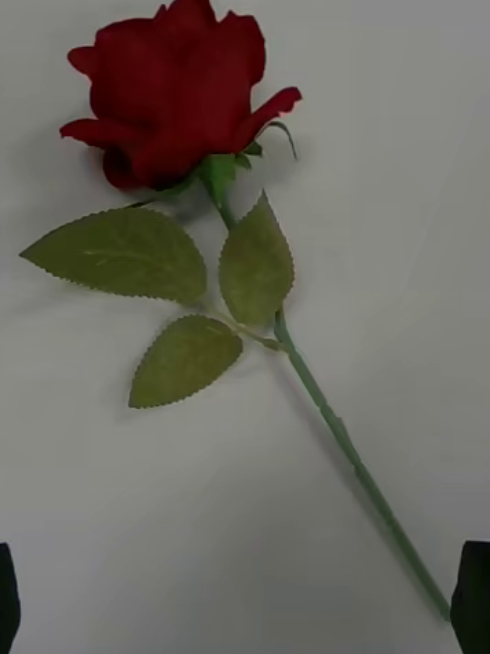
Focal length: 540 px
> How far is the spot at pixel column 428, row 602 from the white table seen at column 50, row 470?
19.8 centimeters
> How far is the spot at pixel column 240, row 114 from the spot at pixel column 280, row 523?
18.0 centimeters
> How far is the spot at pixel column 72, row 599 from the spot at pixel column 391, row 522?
15.1 centimeters
